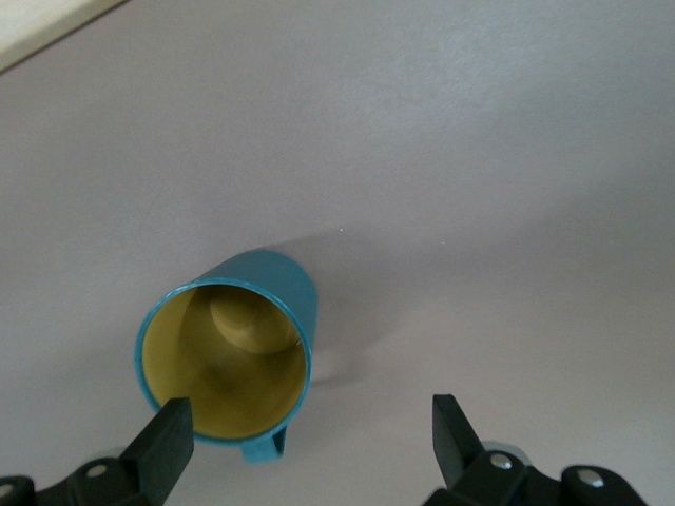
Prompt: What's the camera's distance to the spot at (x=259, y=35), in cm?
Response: 25.0 centimetres

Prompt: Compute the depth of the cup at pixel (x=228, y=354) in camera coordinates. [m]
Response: 0.264 metres

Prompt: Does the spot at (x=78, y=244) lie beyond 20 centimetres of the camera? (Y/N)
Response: Y

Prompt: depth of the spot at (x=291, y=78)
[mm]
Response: 254 millimetres

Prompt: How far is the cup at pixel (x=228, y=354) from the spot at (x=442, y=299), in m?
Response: 0.147 metres

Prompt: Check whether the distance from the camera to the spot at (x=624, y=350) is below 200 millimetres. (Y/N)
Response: N

